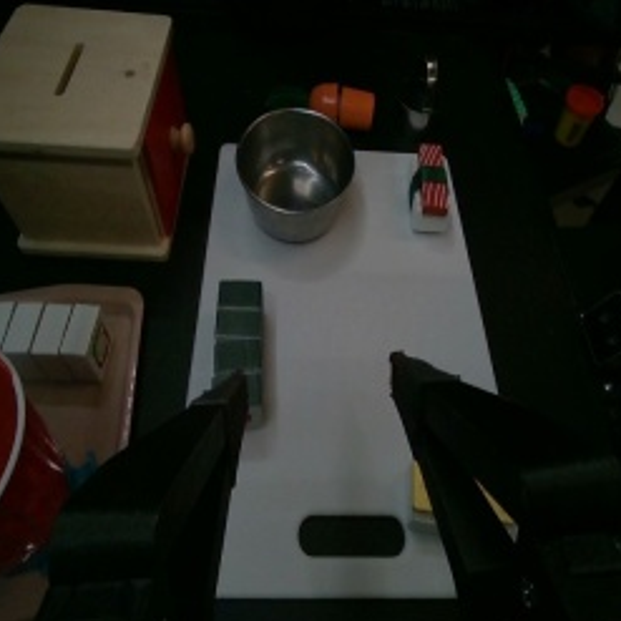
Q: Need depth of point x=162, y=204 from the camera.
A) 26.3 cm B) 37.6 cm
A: B)
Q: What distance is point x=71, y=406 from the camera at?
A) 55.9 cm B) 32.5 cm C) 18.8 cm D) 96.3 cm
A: B)
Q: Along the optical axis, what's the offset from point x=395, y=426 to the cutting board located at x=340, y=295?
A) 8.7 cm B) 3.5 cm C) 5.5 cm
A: C)
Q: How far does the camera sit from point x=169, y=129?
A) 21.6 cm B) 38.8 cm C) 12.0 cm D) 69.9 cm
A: B)
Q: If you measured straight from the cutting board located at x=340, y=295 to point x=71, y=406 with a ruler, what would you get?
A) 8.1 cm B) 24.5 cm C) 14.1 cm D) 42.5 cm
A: B)
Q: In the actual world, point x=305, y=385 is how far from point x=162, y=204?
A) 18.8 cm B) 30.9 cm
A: A)
